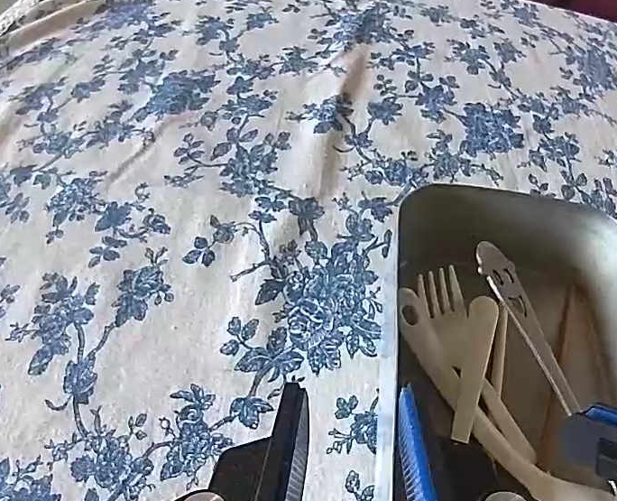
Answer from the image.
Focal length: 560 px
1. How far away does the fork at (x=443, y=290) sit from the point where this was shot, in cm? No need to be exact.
25cm
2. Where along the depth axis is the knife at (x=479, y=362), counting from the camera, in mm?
240mm
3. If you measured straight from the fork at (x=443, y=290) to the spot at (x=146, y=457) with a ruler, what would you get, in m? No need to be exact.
0.15m
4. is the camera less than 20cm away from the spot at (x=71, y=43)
nope
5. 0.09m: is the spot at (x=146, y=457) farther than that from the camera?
yep
